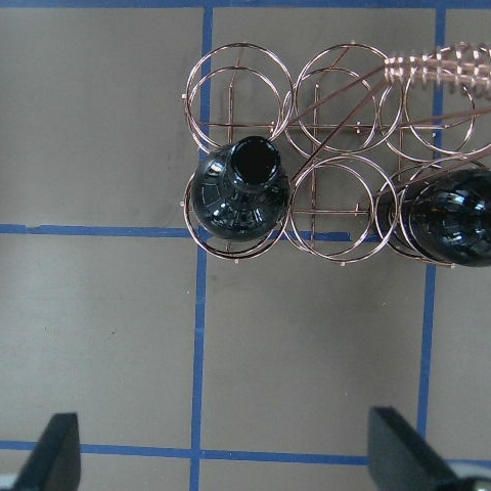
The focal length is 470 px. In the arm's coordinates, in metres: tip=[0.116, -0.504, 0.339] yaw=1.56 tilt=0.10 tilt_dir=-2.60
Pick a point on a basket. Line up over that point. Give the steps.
Basket: pixel (449, 67)
Where the gripper would land: (216, 298)
Gap right in the image ~ 0.085 m
Gap up in the image ~ 0.123 m
Image right, in the arm's axes = (cos(yaw), sin(yaw)) = (cos(1.56), sin(1.56)) = (0.011, 1.000)
Image up, in the arm's axes = (-sin(yaw), cos(yaw)) = (-1.000, 0.011)
Move = gap right * image right + gap up * image up = 0.085 * (0.011, 1.000) + 0.123 * (-1.000, 0.011) = (-0.122, 0.086) m
Goal = tip + move = (0.116, -0.504) + (-0.122, 0.086) = (-0.006, -0.418) m
Length of the move = sqrt((-0.122)**2 + 0.086**2) = 0.149 m
Lined up to begin with (within 0.02 m)? 0.149 >= 0.02, so no
